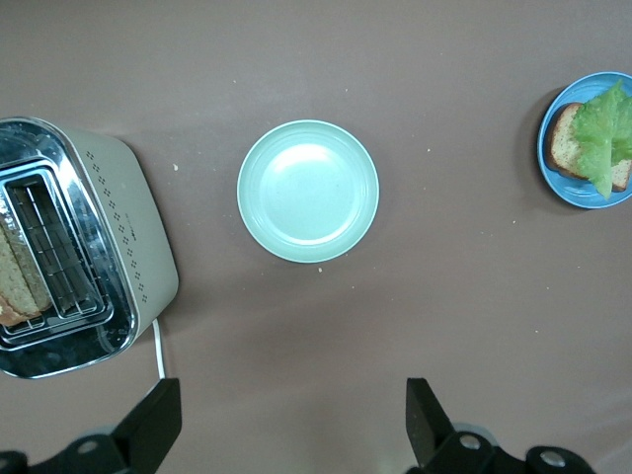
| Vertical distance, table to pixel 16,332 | 18.3 cm |
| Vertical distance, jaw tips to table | 40.8 cm |
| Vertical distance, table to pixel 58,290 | 16.6 cm |
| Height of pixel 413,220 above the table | 0.0 cm |
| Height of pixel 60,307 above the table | 17.3 cm |
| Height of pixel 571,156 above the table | 2.4 cm |
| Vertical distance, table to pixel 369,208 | 1.9 cm |
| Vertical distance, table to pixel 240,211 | 2.4 cm |
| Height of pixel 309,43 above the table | 0.0 cm |
